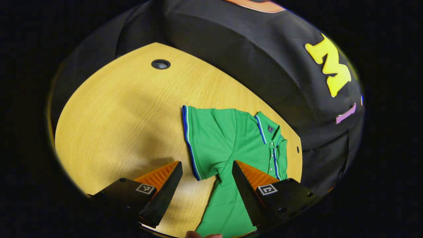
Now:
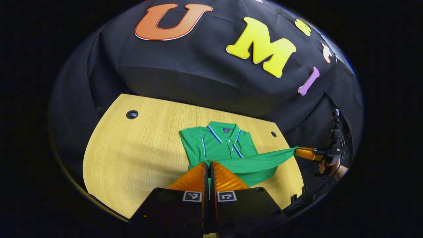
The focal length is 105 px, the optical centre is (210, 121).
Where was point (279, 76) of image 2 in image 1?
[333, 95]
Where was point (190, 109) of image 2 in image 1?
[238, 87]
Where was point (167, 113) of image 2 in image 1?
[210, 79]
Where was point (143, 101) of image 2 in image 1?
[182, 55]
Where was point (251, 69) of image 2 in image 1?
[318, 76]
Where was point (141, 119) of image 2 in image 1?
[172, 73]
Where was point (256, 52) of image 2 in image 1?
[327, 63]
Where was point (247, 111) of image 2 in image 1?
[288, 116]
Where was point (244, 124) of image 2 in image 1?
[283, 129]
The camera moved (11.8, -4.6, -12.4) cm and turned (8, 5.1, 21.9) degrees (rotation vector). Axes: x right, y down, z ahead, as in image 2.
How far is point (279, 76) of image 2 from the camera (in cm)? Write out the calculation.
Match in image 1: (333, 95)
Lens distortion: too large to triangulate
Depth ≈ 42.1 cm
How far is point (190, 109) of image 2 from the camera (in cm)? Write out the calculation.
Match in image 1: (238, 87)
Lens distortion: too large to triangulate
Depth ≈ 50.8 cm
